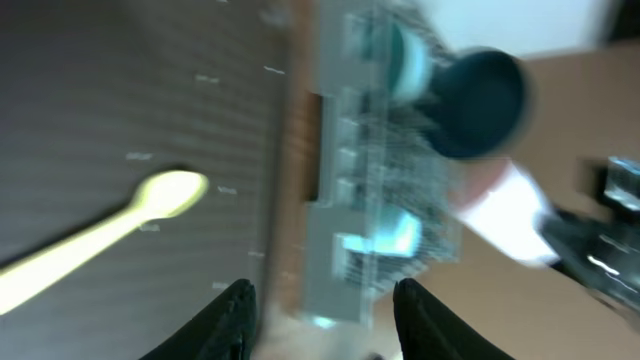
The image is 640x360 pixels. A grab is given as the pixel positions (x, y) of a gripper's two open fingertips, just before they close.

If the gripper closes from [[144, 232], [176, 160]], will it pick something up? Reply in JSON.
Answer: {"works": false, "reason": "slips"}

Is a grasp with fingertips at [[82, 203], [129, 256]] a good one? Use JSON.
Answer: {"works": true}

